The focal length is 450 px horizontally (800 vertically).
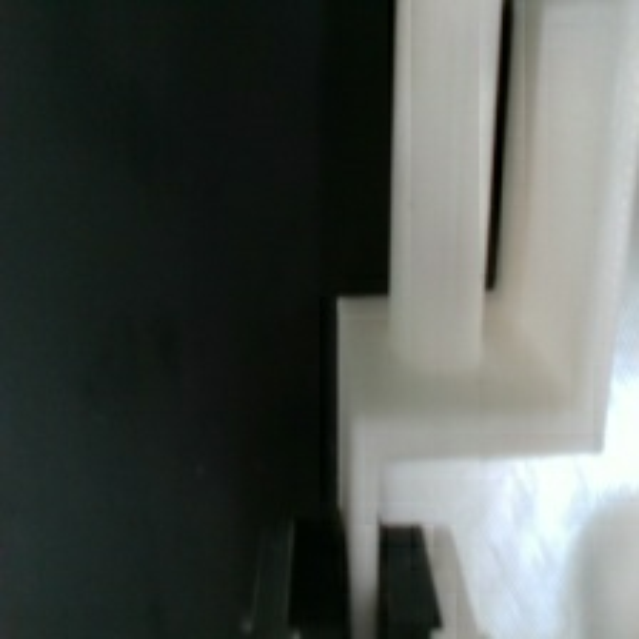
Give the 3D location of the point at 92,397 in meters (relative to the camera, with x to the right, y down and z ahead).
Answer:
(-0.047, 0.010, 0.092)

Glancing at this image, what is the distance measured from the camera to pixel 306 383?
0.096 metres

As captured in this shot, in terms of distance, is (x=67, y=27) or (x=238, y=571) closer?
(x=67, y=27)

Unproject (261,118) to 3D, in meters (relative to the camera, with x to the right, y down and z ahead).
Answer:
(-0.012, -0.020, 0.083)

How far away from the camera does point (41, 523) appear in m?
0.097

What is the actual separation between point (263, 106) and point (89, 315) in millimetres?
42

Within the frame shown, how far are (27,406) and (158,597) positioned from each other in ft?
0.118

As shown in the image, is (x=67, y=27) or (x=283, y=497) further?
(x=283, y=497)

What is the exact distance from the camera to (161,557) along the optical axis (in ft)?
0.329

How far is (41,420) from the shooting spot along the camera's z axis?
0.093m

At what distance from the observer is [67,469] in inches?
3.75

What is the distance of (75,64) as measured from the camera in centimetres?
8.0

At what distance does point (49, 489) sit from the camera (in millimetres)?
96

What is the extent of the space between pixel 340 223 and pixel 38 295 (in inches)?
2.33

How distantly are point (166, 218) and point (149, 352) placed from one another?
1.6 cm

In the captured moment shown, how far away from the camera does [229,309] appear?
0.090 metres

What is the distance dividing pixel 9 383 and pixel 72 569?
27 mm

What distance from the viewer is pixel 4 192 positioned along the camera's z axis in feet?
0.274

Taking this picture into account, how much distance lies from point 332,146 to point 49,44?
0.167 ft

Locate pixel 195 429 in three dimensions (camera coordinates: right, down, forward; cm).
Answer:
(-2.7, 1.4, 9.5)
